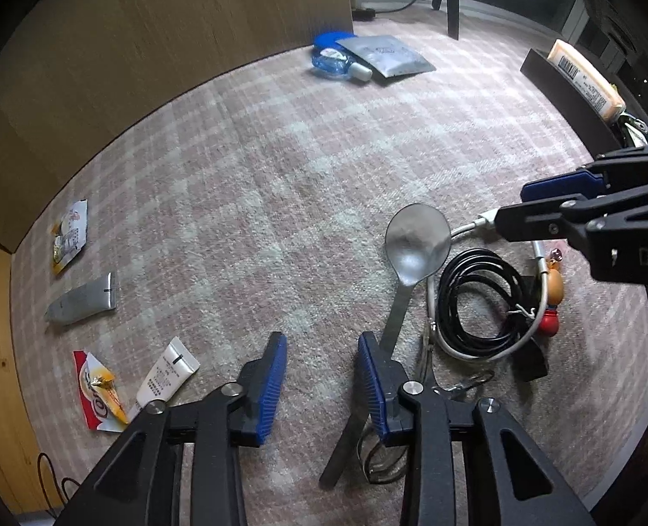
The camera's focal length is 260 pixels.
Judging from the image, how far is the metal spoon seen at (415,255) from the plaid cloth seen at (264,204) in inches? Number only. 2.8
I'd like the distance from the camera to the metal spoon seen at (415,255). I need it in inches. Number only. 4.2
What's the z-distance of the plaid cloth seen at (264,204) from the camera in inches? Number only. 4.6
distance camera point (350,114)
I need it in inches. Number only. 5.2
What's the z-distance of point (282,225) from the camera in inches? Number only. 4.5
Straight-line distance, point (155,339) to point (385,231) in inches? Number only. 4.7
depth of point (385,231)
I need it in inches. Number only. 4.4
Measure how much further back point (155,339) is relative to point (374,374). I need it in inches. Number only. 0.9
